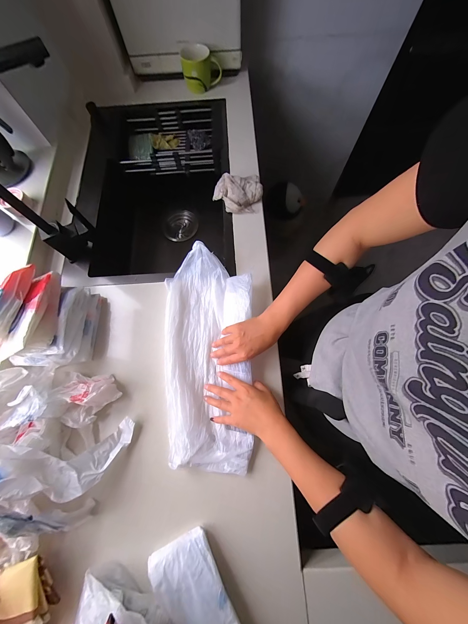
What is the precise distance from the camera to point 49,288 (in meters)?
0.467

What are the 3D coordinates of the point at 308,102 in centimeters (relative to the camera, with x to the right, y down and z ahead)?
(36.5, -103.2, 112.0)

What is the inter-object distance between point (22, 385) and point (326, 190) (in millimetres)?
1986

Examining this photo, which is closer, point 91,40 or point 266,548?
point 266,548

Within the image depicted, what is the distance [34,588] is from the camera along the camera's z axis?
0.363m

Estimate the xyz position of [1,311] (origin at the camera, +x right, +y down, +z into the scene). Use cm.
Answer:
(-42.8, 0.0, 41.9)

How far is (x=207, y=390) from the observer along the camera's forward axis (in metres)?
0.487

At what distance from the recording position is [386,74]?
3.626 feet

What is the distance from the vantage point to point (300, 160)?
146.2 centimetres

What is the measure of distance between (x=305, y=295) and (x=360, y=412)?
0.197 m

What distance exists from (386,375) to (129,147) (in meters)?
1.069

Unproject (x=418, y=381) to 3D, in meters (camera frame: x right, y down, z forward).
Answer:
(0.162, 0.061, 0.200)

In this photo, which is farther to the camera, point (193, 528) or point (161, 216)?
point (161, 216)

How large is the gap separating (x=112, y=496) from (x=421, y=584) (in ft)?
1.594

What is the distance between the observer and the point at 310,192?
1.680 meters

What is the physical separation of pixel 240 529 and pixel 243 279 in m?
0.487

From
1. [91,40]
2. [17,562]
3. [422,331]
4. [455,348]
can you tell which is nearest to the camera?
[455,348]

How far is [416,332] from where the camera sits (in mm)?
204

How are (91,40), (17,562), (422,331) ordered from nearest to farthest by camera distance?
(422,331)
(17,562)
(91,40)

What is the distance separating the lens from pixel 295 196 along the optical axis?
4.689 ft

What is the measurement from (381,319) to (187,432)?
0.394m

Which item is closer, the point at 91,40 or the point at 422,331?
the point at 422,331

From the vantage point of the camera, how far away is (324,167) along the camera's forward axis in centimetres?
154.3
